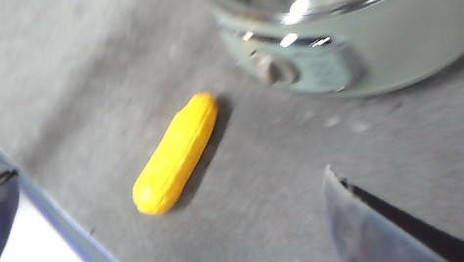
**Assuming x increases rightward, does the yellow corn have a larger x-coordinate than the image's centre pixel?**
No

**To keep the yellow corn in the shot while discarding one half, left or right, which half goes?**
Right

